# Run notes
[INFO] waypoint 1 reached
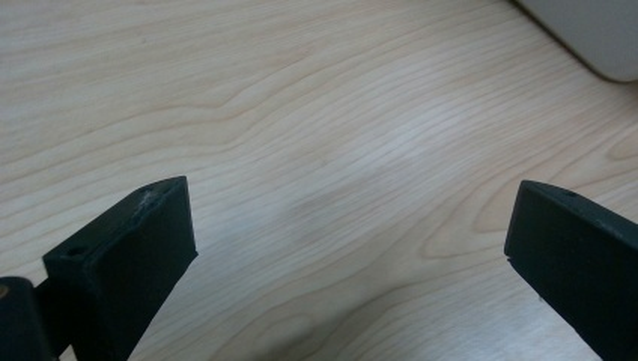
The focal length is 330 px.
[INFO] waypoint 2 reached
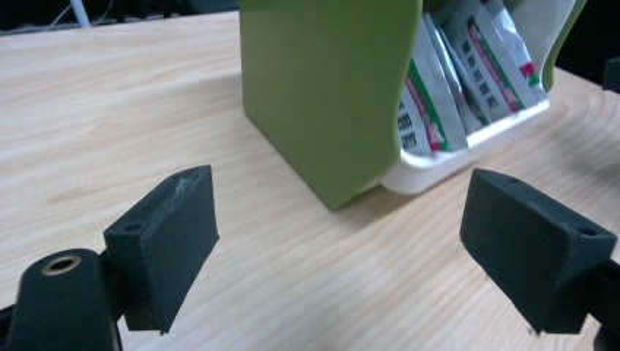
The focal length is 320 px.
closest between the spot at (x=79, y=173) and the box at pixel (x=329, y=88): the box at pixel (x=329, y=88)
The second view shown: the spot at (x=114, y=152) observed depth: 20.8 centimeters
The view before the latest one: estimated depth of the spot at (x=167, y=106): 17.6 centimeters
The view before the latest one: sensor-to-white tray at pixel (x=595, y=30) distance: 18.6 centimeters
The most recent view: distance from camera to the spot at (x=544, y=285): 6.6 centimeters
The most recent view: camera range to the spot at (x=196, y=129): 23.4 centimeters
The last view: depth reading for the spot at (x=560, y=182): 23.7 centimeters
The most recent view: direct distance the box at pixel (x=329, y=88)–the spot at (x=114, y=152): 15.2 centimeters
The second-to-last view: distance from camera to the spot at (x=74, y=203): 14.8 centimeters
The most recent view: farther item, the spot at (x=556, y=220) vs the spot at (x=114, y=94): the spot at (x=114, y=94)
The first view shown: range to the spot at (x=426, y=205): 15.2 centimeters
